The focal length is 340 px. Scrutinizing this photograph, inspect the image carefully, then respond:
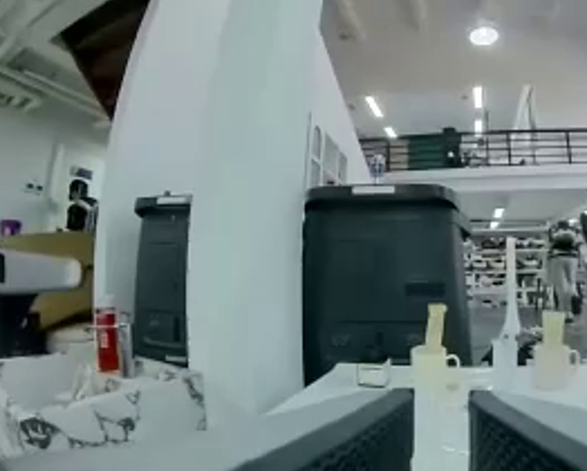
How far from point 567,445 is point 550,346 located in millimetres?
708

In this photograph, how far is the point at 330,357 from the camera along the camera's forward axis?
3.381 feet

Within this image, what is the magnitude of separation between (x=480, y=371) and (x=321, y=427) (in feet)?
2.662

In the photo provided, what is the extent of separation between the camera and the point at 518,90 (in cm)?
482.9

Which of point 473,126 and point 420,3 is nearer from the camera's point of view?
point 420,3

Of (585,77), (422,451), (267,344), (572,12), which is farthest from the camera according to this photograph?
(585,77)

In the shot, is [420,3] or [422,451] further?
[420,3]

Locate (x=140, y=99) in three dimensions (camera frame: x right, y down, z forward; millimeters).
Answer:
(-733, -594, 1581)

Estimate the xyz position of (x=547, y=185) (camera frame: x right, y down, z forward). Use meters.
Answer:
(4.181, -0.885, 4.545)

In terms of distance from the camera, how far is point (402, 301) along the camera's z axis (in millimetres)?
959

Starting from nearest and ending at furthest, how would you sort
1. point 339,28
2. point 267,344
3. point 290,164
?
point 267,344
point 290,164
point 339,28

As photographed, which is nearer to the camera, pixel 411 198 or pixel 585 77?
pixel 411 198

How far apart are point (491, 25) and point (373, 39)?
7.529ft

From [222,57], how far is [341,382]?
0.937 meters

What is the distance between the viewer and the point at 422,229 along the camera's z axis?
964 millimetres

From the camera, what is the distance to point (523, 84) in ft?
15.502

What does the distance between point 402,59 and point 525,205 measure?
360.2 centimetres

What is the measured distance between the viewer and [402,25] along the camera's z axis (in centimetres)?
560.2

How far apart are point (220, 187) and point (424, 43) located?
6.195 m

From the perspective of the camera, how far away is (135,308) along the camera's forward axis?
1.377 metres

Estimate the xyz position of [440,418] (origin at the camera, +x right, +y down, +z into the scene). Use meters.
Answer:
(0.245, 0.347, 0.545)

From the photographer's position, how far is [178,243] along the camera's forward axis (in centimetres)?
130.2

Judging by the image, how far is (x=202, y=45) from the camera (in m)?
1.865
